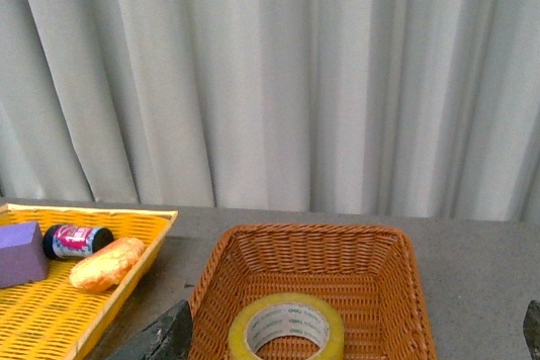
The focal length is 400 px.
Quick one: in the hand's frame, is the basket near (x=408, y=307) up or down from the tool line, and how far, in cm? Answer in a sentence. The up/down offset of the basket near (x=408, y=307) from the tool axis, in the end effector's frame, is 21.9 cm down.
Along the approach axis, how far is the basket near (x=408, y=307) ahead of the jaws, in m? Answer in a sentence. The along-axis distance from the fingertips to the basket near (x=408, y=307) works out to 0.241 m.
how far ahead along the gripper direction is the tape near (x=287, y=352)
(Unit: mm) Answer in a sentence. Measured along the approach axis, the fingertips are short of the tape near (x=287, y=352) by 223 mm.
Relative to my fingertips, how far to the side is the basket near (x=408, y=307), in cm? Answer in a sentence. In the left-right direction, the basket near (x=408, y=307) is displaced from the claw by 8.5 cm to the right.
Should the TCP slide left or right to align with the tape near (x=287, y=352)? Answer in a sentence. To grasp the tape near (x=287, y=352), the jaws have to slide left.
